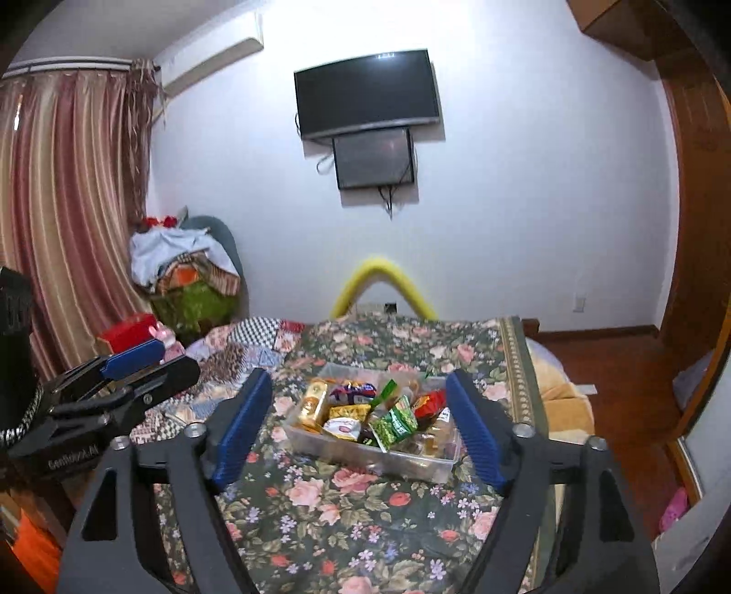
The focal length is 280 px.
(1) How far does the camera sit from the surface at (471,148)?
(A) 0.73 m
(B) 1.20 m
Solution: B
(2) Need the closer of the surface at (346,412) and the surface at (583,301) to the camera.
(A) the surface at (583,301)
(B) the surface at (346,412)
Solution: B
(3) At what distance from the camera does the surface at (129,416) appear?
(A) 0.02 m
(B) 0.09 m
(C) 0.05 m
Solution: B
